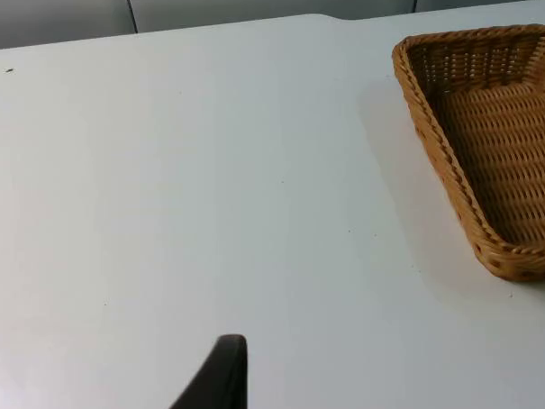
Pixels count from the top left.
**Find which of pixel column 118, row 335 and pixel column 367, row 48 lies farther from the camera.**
Pixel column 367, row 48 sits farther back.

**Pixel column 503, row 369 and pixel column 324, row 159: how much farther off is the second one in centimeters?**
I'd say 15.7 centimeters.

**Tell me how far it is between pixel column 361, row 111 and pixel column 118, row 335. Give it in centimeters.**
Around 34.8 centimeters.

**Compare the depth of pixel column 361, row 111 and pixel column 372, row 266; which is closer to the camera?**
Looks like pixel column 372, row 266.

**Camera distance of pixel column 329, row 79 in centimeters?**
About 65.3 centimeters from the camera.

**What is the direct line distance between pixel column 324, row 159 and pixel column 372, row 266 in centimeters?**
Approximately 13.7 centimeters.

